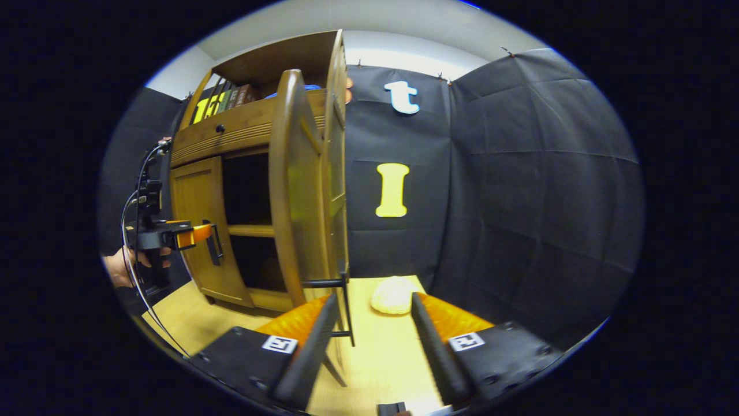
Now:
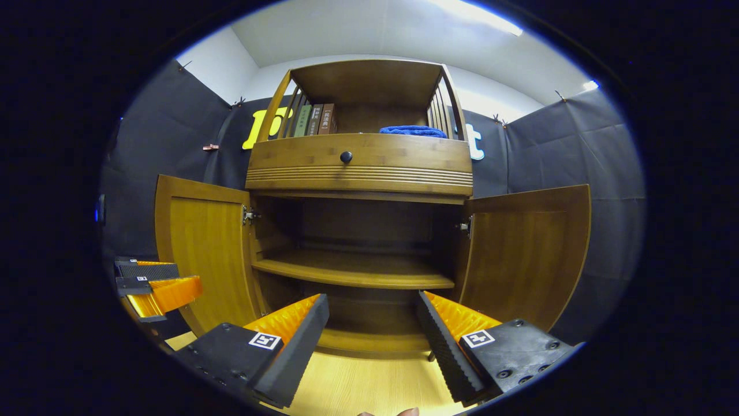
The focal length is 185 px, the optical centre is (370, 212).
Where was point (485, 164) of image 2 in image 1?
[423, 119]
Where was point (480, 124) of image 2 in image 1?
[418, 81]
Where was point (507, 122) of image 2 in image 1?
[452, 79]
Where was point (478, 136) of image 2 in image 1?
[413, 92]
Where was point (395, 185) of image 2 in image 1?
[250, 141]
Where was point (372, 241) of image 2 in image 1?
hidden
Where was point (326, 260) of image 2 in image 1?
[237, 218]
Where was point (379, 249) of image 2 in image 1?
hidden
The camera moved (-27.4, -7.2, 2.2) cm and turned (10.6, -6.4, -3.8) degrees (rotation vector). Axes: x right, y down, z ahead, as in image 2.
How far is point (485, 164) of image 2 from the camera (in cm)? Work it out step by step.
In image 1: (423, 119)
Lens distortion: too large to triangulate
Depth ~ 95.3 cm
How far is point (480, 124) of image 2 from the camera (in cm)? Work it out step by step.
In image 1: (418, 81)
Lens distortion: too large to triangulate
Depth ~ 96.5 cm
